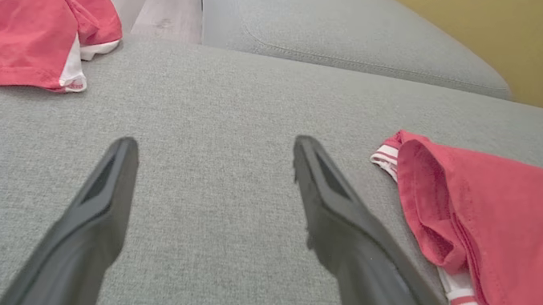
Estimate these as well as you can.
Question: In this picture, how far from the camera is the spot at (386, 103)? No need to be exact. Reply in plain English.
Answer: The camera is separated from the spot at (386, 103) by 43 centimeters.

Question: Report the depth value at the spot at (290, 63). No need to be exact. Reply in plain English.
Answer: The spot at (290, 63) is at a depth of 49 centimeters.

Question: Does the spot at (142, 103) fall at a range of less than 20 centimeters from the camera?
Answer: No.

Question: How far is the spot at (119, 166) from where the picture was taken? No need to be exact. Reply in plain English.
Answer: From the viewpoint of this photo, the spot at (119, 166) is 9 centimeters away.

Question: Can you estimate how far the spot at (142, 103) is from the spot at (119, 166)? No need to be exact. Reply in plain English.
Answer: From the spot at (119, 166) to the spot at (142, 103) it is 23 centimeters.

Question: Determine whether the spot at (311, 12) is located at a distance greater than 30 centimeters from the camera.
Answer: Yes.

